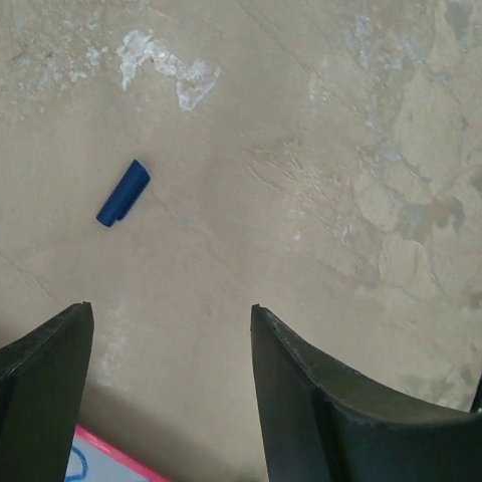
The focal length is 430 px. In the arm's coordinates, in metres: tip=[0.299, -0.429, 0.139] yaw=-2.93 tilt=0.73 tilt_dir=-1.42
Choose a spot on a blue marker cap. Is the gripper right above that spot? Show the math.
Blue marker cap: pixel (131, 186)
Where the gripper would land: (167, 260)
Error right in the picture ≈ -0.021 m
Error up in the picture ≈ 0.046 m
Picture right, in the arm's axes = (cos(yaw), sin(yaw)) = (cos(-2.93), sin(-2.93)) = (-0.978, -0.210)
Picture up, in the arm's axes = (-sin(yaw), cos(yaw)) = (0.210, -0.978)
Move = error right × picture right + error up × picture up = -0.021 × (-0.978, -0.210) + 0.046 × (0.210, -0.978) = (0.030, -0.041) m
Target = tip + move = (0.299, -0.429) + (0.030, -0.041) = (0.329, -0.470) m
Distance to move = √(0.030² + (-0.041)²) = 0.051 m
Lined up (within 0.02 m)? 0.051 ≥ 0.02, so no
